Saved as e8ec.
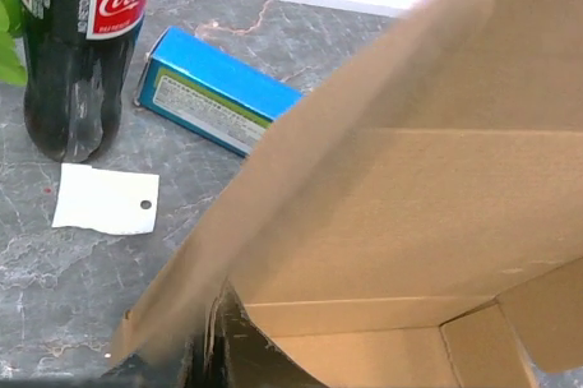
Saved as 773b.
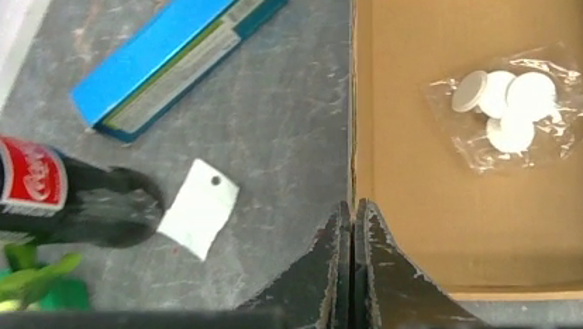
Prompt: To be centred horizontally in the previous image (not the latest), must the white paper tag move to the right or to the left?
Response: Right

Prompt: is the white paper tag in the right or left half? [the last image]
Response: Left

